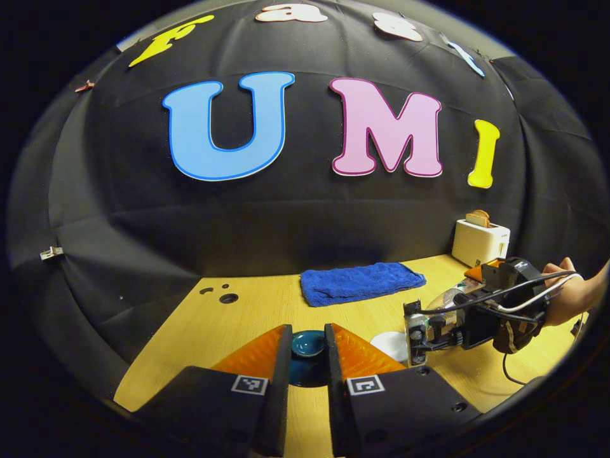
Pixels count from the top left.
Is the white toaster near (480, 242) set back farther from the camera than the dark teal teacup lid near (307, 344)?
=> Yes.
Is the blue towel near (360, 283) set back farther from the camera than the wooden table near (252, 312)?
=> Yes.
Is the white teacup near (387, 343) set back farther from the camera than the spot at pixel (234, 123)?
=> No.
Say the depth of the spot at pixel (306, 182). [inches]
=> I'd estimate 20 inches.
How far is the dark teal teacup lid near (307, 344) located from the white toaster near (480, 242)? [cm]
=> Close to 68 centimeters.
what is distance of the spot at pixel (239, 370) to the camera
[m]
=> Depth: 0.07 meters.
